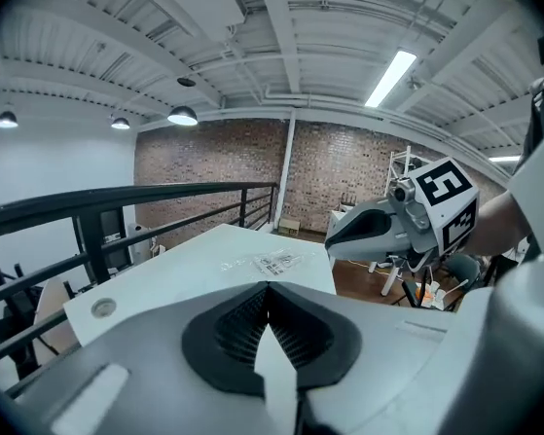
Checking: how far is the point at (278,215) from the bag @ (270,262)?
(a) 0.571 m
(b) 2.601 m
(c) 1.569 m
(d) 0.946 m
(b)

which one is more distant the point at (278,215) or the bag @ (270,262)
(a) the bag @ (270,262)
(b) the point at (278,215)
(b)

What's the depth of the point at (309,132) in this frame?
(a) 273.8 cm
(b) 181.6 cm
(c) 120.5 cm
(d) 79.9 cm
(a)

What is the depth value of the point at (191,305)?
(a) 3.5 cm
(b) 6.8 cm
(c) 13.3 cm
(b)

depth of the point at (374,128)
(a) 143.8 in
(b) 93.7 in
(b)

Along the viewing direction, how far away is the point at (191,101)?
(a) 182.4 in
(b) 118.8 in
(b)

